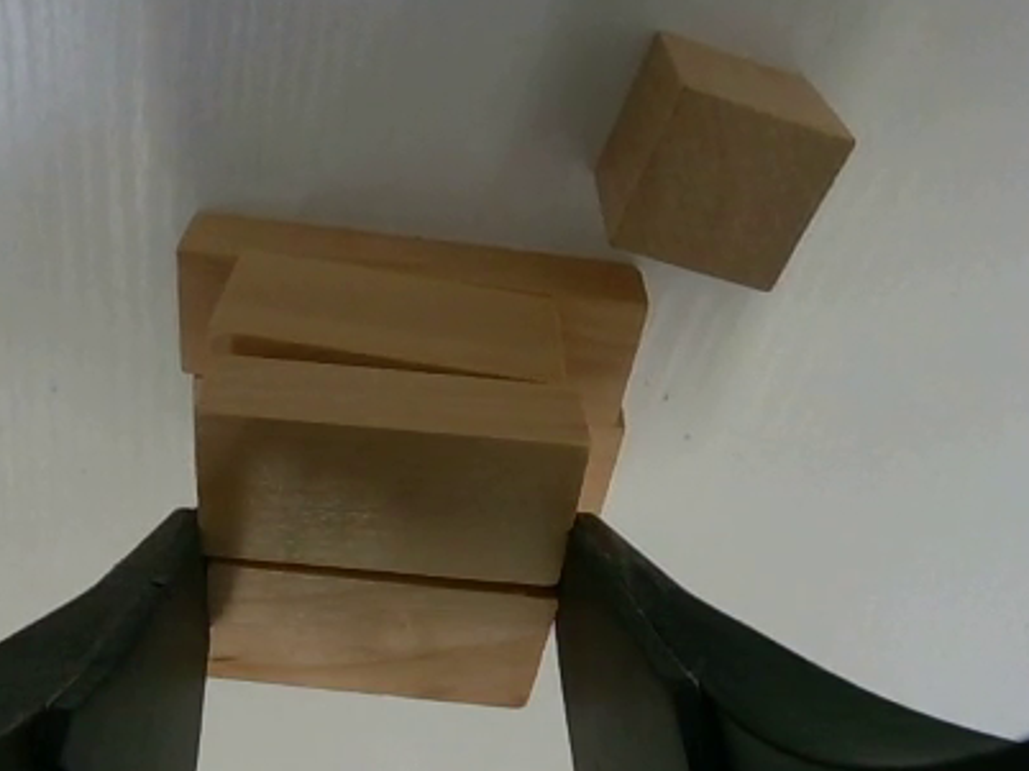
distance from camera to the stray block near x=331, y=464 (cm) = 13
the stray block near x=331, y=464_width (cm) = 3
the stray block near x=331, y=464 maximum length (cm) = 5
